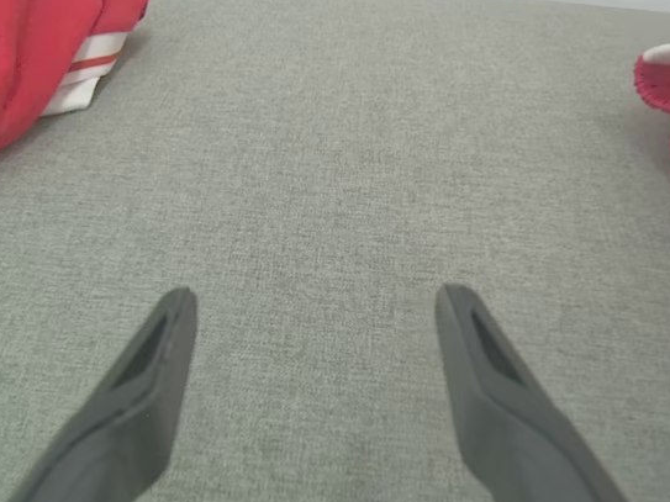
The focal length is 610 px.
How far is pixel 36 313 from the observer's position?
18.7 cm

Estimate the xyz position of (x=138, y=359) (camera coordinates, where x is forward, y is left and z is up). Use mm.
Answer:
(88, 30, -16)

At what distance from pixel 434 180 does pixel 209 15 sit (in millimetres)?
197

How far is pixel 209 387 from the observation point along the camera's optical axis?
0.568 ft

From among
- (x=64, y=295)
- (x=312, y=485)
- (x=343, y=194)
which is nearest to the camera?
(x=312, y=485)

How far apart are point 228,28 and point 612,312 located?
25.0 centimetres

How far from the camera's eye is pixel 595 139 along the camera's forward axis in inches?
10.25

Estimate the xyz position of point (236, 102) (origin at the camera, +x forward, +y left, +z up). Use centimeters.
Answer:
(27.3, 4.5, 6.7)

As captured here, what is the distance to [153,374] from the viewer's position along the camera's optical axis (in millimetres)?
83

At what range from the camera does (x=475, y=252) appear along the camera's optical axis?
0.693 ft

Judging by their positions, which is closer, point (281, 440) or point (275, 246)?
point (281, 440)

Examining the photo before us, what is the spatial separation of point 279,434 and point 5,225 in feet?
0.430

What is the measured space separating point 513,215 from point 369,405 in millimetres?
96

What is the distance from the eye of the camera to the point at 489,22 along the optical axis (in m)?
0.361

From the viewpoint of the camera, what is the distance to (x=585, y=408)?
17.4 cm

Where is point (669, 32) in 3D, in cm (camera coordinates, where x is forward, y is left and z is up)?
(37.3, -20.3, 13.3)

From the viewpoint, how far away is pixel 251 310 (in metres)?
0.191

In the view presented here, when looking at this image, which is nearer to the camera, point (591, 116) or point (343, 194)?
point (343, 194)

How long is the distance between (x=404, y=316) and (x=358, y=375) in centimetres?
2.7

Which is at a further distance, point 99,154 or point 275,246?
point 99,154

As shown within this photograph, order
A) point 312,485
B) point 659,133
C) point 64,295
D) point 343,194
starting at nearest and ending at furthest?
1. point 312,485
2. point 64,295
3. point 343,194
4. point 659,133

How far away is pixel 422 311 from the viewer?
0.194 metres

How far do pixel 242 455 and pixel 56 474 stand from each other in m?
0.099
